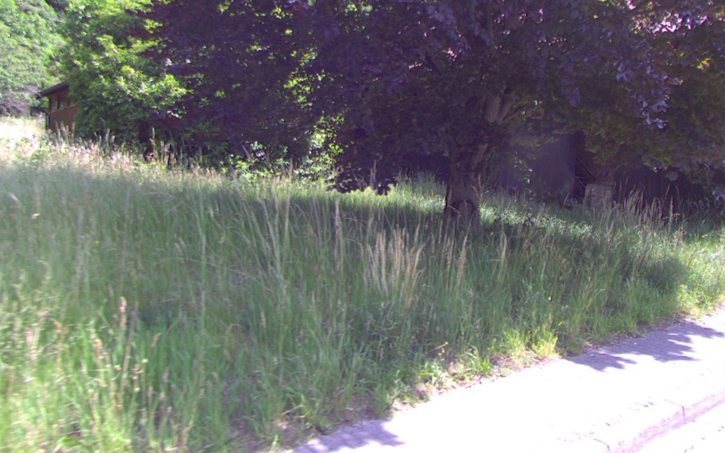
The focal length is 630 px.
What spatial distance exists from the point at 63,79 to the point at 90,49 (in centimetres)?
230

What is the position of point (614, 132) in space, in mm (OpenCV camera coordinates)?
(3595, -1307, 9115)

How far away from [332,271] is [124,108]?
1026 centimetres

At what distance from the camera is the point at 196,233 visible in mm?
5576

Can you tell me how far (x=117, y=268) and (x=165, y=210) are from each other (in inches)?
65.5

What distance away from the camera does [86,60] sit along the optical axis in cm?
1520

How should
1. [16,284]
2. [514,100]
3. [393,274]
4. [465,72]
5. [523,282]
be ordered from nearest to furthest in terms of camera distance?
[16,284], [393,274], [523,282], [465,72], [514,100]

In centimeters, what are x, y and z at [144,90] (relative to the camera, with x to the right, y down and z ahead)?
(-489, -292, 1380)

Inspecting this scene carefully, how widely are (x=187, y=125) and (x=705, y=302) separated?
605 centimetres

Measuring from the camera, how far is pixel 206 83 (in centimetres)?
676

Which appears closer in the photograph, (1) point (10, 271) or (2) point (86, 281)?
(1) point (10, 271)

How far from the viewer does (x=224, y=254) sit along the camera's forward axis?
5195mm

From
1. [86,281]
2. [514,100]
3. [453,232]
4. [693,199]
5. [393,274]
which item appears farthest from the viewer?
[693,199]

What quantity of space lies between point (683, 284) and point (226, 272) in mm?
5183

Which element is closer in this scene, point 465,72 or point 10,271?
point 10,271

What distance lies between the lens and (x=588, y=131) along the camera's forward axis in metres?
11.2

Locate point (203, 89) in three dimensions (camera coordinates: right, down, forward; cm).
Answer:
(-172, -143, 670)

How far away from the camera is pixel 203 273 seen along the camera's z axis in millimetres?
5273

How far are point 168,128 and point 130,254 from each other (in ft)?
5.85

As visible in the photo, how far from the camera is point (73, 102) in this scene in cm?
1638

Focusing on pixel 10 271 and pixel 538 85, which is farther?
pixel 538 85

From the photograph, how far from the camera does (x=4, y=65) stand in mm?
26049

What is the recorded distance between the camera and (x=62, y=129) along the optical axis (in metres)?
18.8
